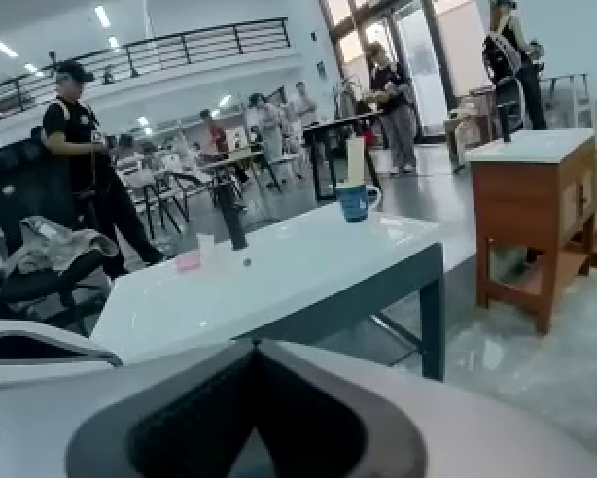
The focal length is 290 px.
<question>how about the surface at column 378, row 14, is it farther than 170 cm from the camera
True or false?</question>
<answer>True</answer>
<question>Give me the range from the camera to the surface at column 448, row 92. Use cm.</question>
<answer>392.6 cm</answer>
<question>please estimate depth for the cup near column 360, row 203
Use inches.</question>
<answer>28.1 in</answer>
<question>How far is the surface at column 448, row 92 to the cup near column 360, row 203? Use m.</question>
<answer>4.389 m</answer>
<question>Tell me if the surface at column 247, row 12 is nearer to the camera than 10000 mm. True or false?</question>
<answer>True</answer>
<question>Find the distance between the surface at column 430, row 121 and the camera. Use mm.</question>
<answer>4518 mm</answer>
